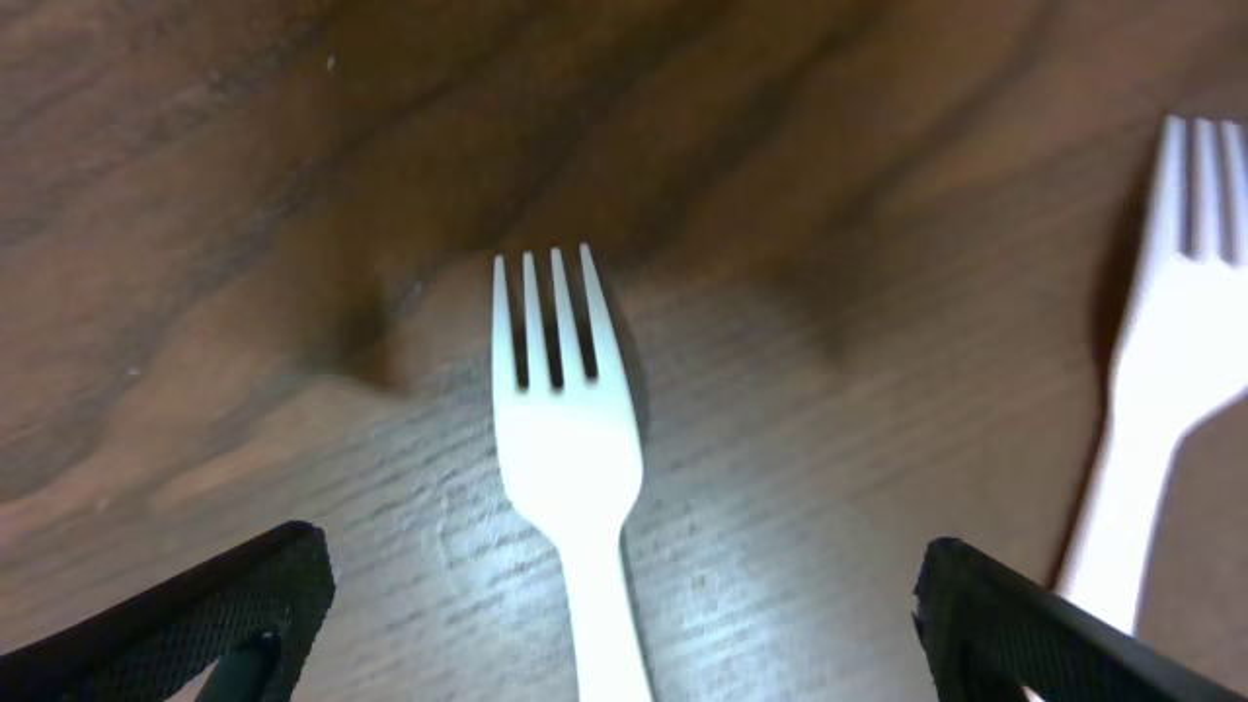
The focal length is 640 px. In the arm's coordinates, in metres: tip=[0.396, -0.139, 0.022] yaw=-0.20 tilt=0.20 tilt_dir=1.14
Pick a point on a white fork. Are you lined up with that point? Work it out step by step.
White fork: at (566, 428)
Where the gripper would land: (612, 505)
Gap right in the image ≈ -0.008 m
Gap up in the image ≈ 0.016 m
Image right, in the arm's axes = (cos(yaw), sin(yaw)) = (cos(-0.20), sin(-0.20)) = (0.980, -0.199)
Image up, in the arm's axes = (-sin(yaw), cos(yaw)) = (0.199, 0.980)
Move = gap right × image right + gap up × image up = -0.008 × (0.980, -0.199) + 0.016 × (0.199, 0.980) = (-0.005, 0.017) m
Target = tip + move = (0.396, -0.139) + (-0.005, 0.017) = (0.391, -0.122) m
Distance to move = √((-0.005)² + 0.017²) = 0.018 m
Lined up (within 0.02 m)? 0.018 < 0.02, so yes
